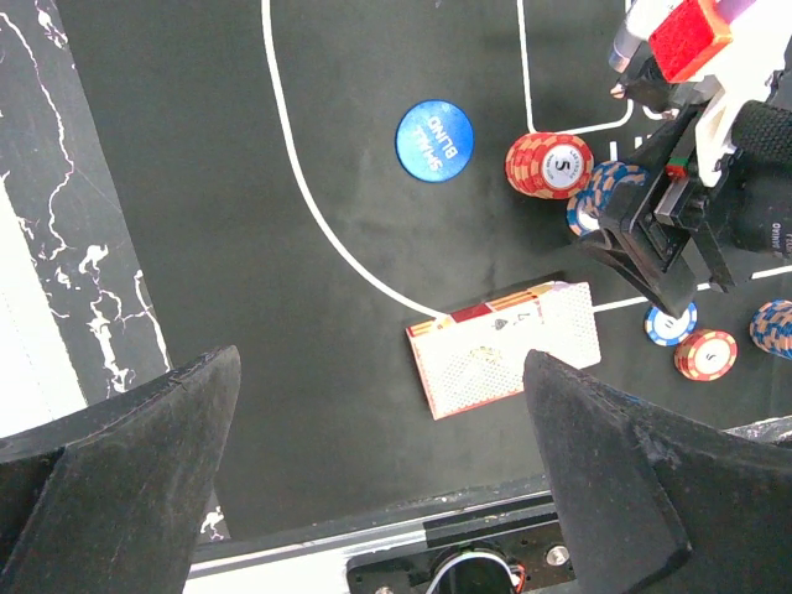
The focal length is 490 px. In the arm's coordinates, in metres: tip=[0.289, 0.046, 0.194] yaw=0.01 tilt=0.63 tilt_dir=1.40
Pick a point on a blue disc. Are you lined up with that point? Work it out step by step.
Blue disc: pixel (436, 139)
Where the gripper would land, going straight down: (349, 259)
Error right in the picture ≈ 0.055 m
Error up in the picture ≈ 0.076 m
Picture right, in the arm's axes = (cos(yaw), sin(yaw)) = (cos(0.01), sin(0.01)) = (1.000, 0.010)
Picture up, in the arm's axes = (-sin(yaw), cos(yaw)) = (-0.010, 1.000)
Move = error right × picture right + error up × picture up = 0.055 × (1.000, 0.010) + 0.076 × (-0.010, 1.000) = (0.054, 0.077) m
Goal = tip + move = (0.289, 0.046) + (0.054, 0.077) = (0.343, 0.123) m
Length of the move = √(0.054² + 0.077²) = 0.094 m
Lined up (within 0.02 m)? 0.094 ≥ 0.02, so no
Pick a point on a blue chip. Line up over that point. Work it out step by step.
Blue chip: pixel (666, 331)
Where the gripper would land, going straight down: (349, 259)
Error right in the picture ≈ 0.236 m
Error up in the picture ≈ -0.058 m
Picture right, in the arm's axes = (cos(yaw), sin(yaw)) = (cos(0.01), sin(0.01)) = (1.000, 0.010)
Picture up, in the arm's axes = (-sin(yaw), cos(yaw)) = (-0.010, 1.000)
Move = error right × picture right + error up × picture up = 0.236 × (1.000, 0.010) + (-0.058) × (-0.010, 1.000) = (0.237, -0.056) m
Goal = tip + move = (0.289, 0.046) + (0.237, -0.056) = (0.526, -0.010) m
Length of the move = √(0.237² + (-0.056)²) = 0.244 m
Already lined up (within 0.02 m)? 0.244 ≥ 0.02, so no
